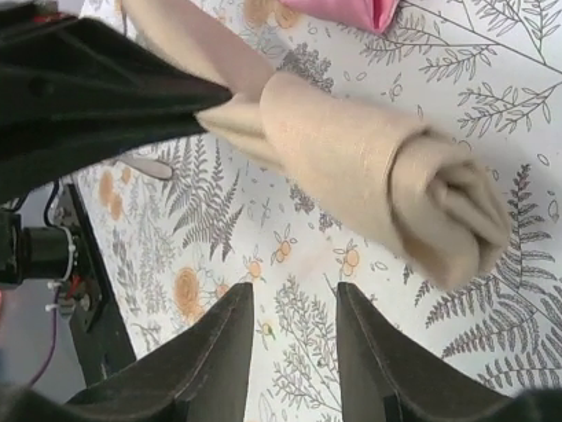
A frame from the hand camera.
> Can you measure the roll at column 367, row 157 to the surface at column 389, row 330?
78 millimeters.
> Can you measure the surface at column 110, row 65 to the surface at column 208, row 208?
210 millimeters.
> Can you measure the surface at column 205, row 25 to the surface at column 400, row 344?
215 millimeters.
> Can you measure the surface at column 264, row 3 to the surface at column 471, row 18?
182 millimeters.
